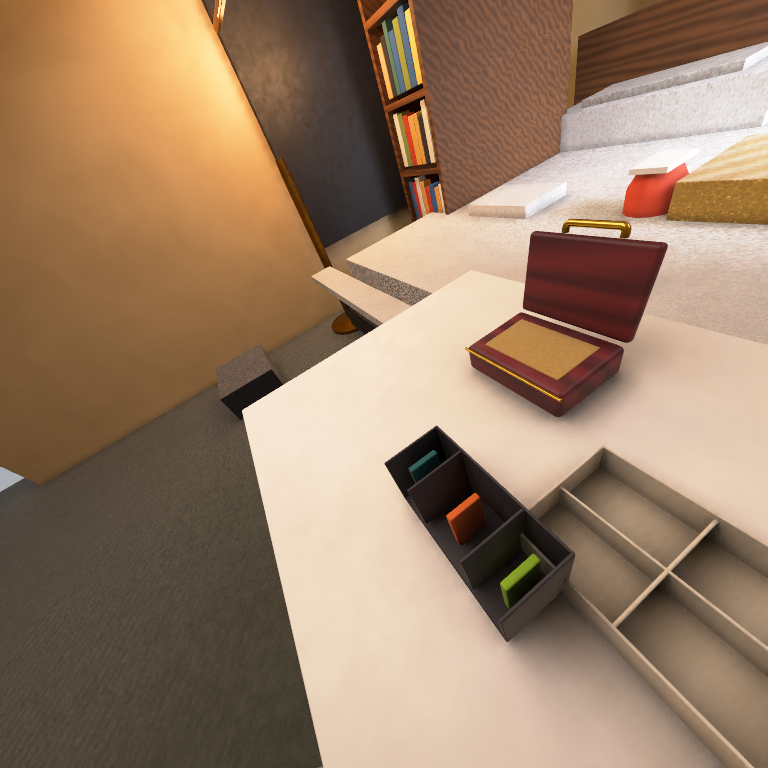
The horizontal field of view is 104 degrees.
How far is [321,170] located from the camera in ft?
6.719

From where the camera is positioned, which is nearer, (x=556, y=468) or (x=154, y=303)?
(x=556, y=468)

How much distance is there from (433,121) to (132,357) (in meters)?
2.396

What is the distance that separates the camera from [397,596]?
331 millimetres

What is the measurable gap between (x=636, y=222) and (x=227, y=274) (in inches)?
89.79

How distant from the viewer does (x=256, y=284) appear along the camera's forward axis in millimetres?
2227

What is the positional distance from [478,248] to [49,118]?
7.132ft

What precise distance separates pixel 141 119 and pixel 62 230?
0.741 m

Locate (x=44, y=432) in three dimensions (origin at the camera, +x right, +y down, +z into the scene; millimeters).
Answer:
(-2302, 329, 2026)

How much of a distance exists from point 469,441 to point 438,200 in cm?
197.4

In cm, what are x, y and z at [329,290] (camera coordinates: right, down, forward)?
(-28.5, -48.9, 156.4)

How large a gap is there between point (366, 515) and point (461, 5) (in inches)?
89.11

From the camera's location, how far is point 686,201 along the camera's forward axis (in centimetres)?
98.3

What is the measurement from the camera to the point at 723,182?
893 millimetres

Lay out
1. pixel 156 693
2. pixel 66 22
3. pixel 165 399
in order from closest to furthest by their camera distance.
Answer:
1. pixel 156 693
2. pixel 66 22
3. pixel 165 399

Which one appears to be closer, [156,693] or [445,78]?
[156,693]

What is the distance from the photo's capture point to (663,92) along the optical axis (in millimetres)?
1544

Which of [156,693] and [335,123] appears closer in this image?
[156,693]

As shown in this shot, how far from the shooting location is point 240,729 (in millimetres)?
849

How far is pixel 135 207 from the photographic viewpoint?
5.699 ft

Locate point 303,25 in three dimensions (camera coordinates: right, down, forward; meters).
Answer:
(-0.454, -2.024, 1.686)

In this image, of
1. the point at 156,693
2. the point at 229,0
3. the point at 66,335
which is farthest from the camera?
the point at 66,335

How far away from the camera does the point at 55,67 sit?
139.8cm
